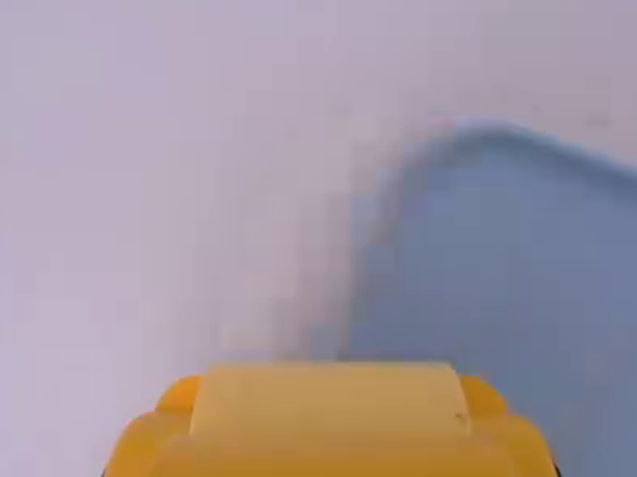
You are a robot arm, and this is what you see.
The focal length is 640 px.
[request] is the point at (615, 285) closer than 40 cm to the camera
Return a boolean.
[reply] True
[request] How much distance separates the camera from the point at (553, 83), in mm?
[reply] Roughly 209 mm
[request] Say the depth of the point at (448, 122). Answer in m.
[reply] Roughly 0.202 m
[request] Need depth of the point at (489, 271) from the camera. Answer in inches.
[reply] Roughly 7.6 in
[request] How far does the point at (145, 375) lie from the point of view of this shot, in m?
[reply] Roughly 0.180 m
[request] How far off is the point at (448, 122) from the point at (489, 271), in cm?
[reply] Roughly 4.8 cm
